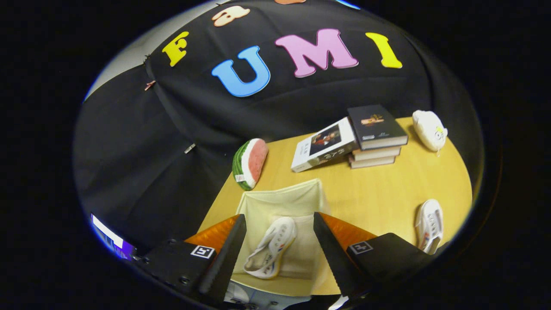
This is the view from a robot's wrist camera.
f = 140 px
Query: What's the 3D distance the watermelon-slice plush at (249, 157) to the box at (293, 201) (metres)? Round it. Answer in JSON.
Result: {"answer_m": 0.32}
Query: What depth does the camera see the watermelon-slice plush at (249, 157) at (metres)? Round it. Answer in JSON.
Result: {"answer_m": 0.58}
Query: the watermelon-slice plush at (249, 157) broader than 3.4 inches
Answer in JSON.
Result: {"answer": true}
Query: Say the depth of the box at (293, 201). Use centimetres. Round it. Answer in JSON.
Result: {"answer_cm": 33}
